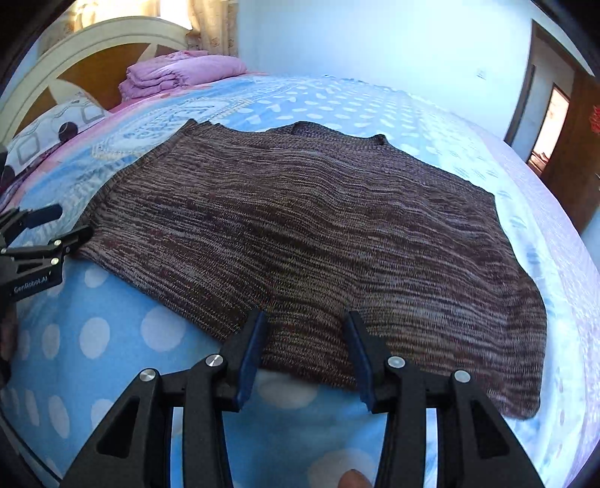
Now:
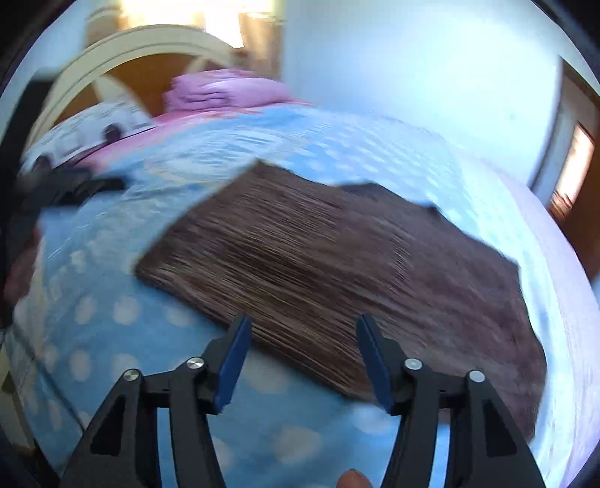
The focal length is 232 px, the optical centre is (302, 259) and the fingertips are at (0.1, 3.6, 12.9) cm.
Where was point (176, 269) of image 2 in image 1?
[97, 237]
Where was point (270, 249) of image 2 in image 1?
[179, 195]
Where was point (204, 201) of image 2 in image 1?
[128, 166]
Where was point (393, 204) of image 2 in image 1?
[329, 138]
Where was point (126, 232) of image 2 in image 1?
[65, 214]
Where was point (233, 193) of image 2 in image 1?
[157, 154]
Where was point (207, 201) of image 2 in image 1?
[130, 166]
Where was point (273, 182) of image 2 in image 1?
[198, 136]
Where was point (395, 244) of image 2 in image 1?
[329, 174]
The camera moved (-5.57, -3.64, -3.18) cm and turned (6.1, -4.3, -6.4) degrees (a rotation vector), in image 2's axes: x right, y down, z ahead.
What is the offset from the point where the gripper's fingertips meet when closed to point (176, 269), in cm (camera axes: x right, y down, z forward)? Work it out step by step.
In image 1: (97, 237)
Lens distortion: too large to triangulate
Estimated depth: about 19.1 cm
Right of the camera: about -11.7 cm
Down from the camera: about 0.9 cm
Offset = (right, down, depth) - fingertips = (-11.7, 0.9, 19.1) - (0.1, 3.6, 12.9) = (-11.8, -2.7, 6.2) cm
Between the fingers? no
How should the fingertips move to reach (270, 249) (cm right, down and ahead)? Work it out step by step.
In image 1: (179, 195)
Lens distortion: too large to triangulate
Estimated depth: about 21.6 cm
Right of the camera = (x - centre x) * depth / focal length = (270 - 302) * 21.6 / 232 = -3.0 cm
Down from the camera = (y - centre y) * depth / focal length = (249 - 259) * 21.6 / 232 = -0.9 cm
Offset = (right, down, depth) - fingertips = (-3.0, -0.9, 21.6) - (0.1, 3.6, 12.9) = (-3.1, -4.5, 8.7) cm
Between the fingers? no
